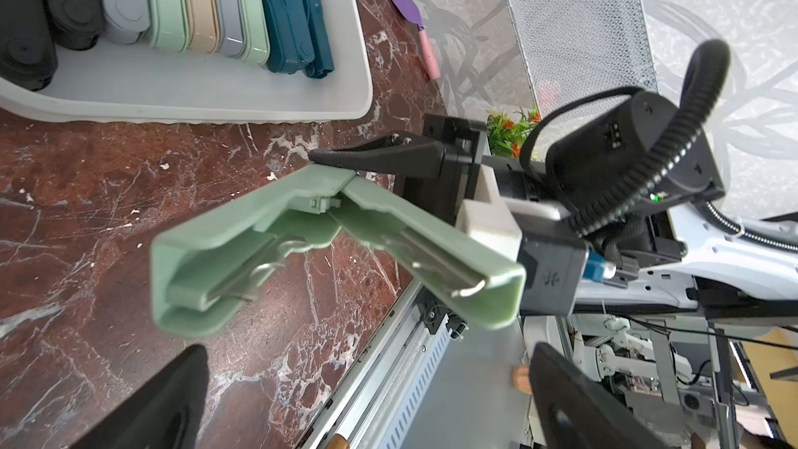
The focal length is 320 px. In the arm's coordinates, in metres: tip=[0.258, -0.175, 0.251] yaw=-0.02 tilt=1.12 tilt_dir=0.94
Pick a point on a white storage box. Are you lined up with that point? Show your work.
White storage box: at (137, 83)
Spot straight below the gripper: (125, 328)
Gap right in the picture ≈ -0.034 m (measured in the arm's xy plane; from this camera angle, the point appears right of the landing spot)
Gap up in the picture ≈ 0.180 m
Picture right, in the arm's axes = (cos(yaw), sin(yaw)) = (cos(-0.02), sin(-0.02)) = (1.000, -0.020)
Picture up, in the arm's axes = (-sin(yaw), cos(yaw)) = (0.020, 1.000)
Move = gap right × picture right + gap up × picture up = -0.034 × (1.000, -0.020) + 0.180 × (0.020, 1.000) = (-0.030, 0.181) m
New position = tip + move = (0.258, -0.175) + (-0.030, 0.181) = (0.228, 0.006) m
Length of the move = √((-0.030)² + 0.181²) = 0.183 m
Lined up (within 0.02 m)? 0.183 ≥ 0.02, so no
